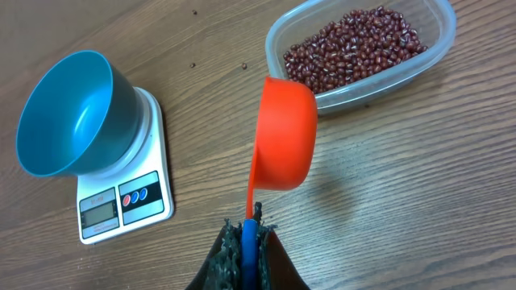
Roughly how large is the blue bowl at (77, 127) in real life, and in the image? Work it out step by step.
Real size ≈ 16.2 cm
Edge pixels: (27, 171), (122, 76)
Apparent size = √((122 - 27)² + (171 - 76)²) = 134 px
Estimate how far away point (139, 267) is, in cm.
33.3
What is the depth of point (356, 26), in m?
0.274
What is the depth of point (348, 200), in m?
0.267
